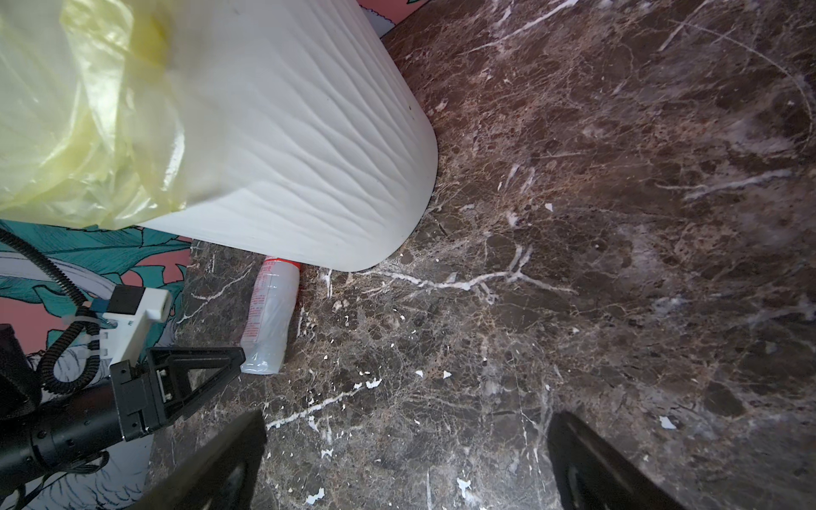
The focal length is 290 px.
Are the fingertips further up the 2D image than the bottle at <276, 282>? no
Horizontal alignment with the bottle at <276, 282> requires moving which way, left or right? left
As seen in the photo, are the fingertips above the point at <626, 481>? yes
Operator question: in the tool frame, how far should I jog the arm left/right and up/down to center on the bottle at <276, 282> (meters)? left: 0.164; down: 0.096
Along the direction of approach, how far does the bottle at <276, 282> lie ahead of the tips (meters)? 0.250
